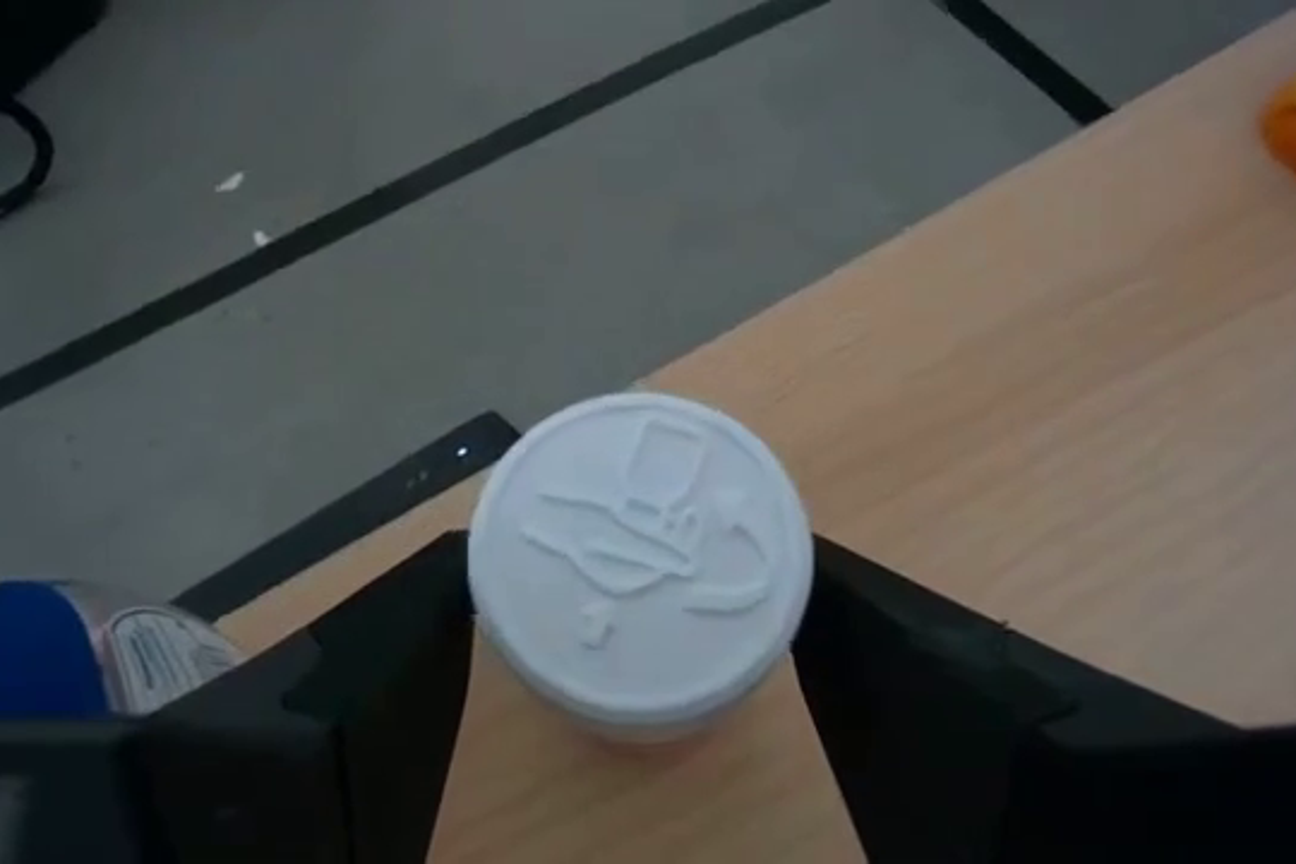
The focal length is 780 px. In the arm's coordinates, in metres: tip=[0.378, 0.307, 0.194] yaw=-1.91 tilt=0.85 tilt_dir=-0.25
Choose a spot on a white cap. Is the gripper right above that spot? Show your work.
White cap: at (642, 550)
Spot straight below the gripper: (641, 575)
Error right in the image ≈ 0.000 m
Error up in the image ≈ -0.004 m
Image right, in the arm's axes = (cos(yaw), sin(yaw)) = (cos(-1.91), sin(-1.91)) = (-0.333, -0.943)
Image up, in the arm's axes = (-sin(yaw), cos(yaw)) = (0.943, -0.333)
Move = error right * image right + error up * image up = 0.000 * (-0.333, -0.943) + (-0.004) * (0.943, -0.333) = (-0.004, 0.001) m
Goal = tip + move = (0.378, 0.307) + (-0.004, 0.001) = (0.374, 0.308) m
Length of the move = sqrt((-0.004)^2 + 0.001^2) = 0.004 m
Lined up (within 0.02 m)? 0.004 < 0.02, so yes
